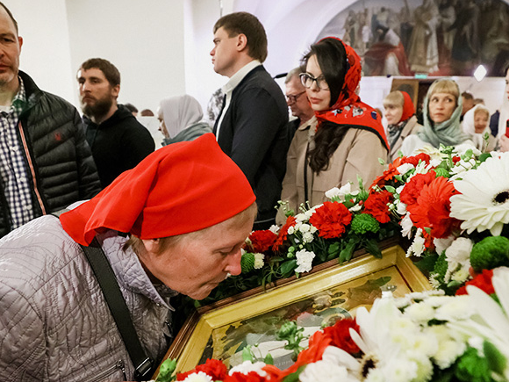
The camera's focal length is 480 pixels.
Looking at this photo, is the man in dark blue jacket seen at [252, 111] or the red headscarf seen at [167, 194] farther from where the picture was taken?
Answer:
the man in dark blue jacket
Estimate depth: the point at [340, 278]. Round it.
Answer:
89 centimetres
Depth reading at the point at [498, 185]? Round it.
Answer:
60 centimetres
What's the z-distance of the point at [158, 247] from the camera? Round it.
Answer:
79 centimetres
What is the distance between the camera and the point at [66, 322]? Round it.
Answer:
78 centimetres
